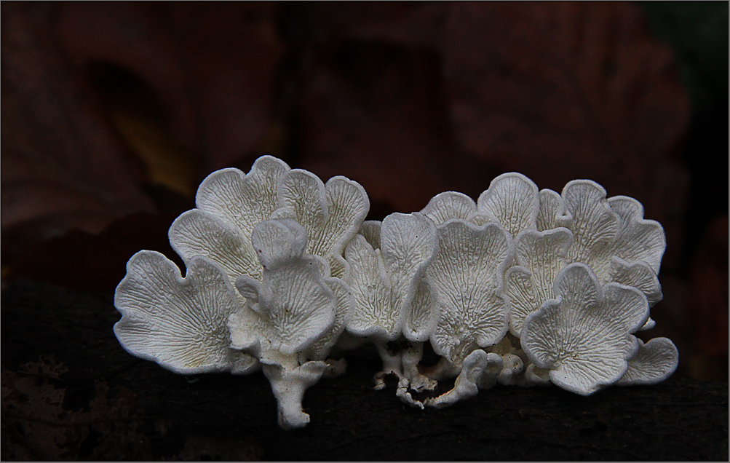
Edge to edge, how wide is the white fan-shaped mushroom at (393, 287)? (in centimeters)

Roughly 0.9 centimeters.

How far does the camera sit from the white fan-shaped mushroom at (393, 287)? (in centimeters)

Looks like 8.1 centimeters.

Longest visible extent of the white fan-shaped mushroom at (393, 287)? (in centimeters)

Approximately 1.9 centimeters.

